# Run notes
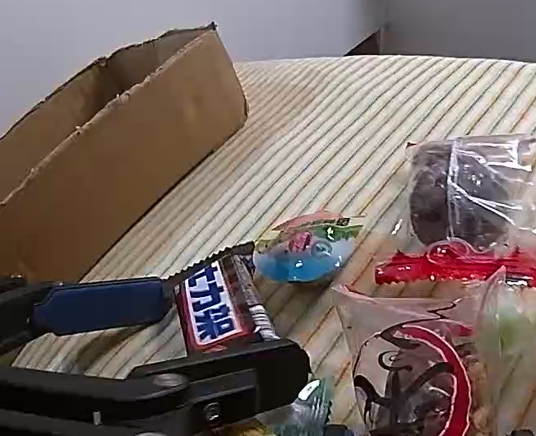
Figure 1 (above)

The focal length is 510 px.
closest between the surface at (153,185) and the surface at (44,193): the surface at (44,193)
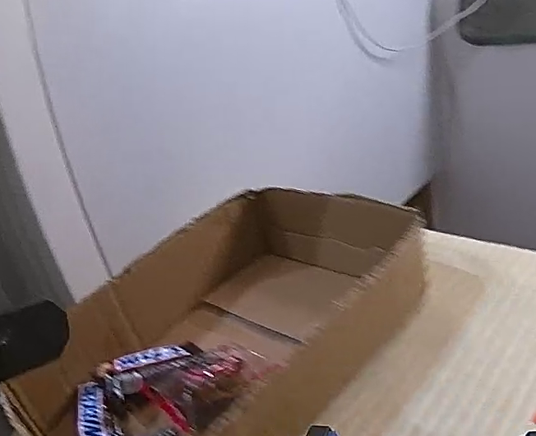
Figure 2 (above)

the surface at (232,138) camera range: 48.1 cm
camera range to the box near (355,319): 25.5 cm
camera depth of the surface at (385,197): 71.7 cm
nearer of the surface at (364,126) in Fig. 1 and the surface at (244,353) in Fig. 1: the surface at (244,353) in Fig. 1
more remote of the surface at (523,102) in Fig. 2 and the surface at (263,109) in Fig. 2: the surface at (523,102) in Fig. 2
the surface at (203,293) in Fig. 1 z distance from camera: 17.1 cm
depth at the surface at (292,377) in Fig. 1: 13.5 cm
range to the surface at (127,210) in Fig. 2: 40.1 cm
